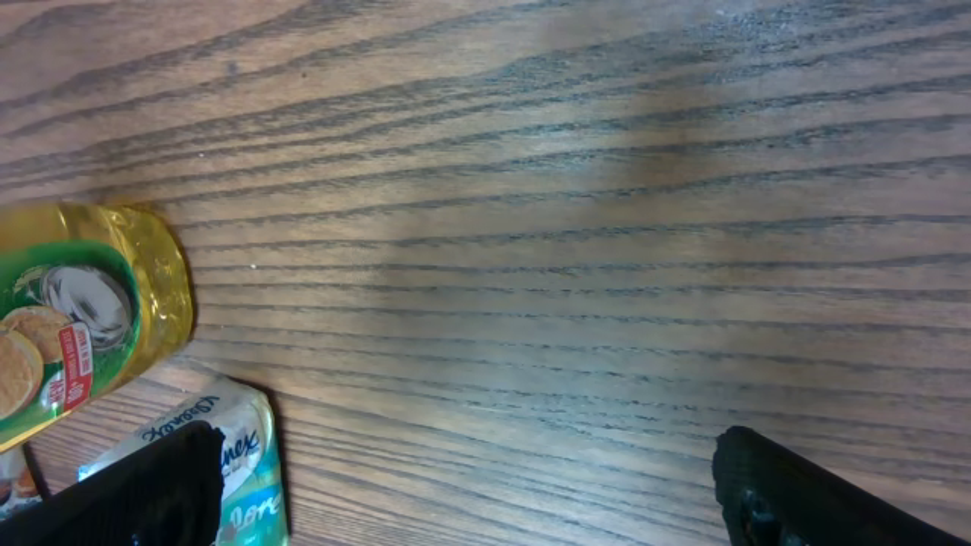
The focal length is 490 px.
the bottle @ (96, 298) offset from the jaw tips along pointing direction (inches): 2.0
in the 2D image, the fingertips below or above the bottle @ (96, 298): below
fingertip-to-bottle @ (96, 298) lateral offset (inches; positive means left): +4.3
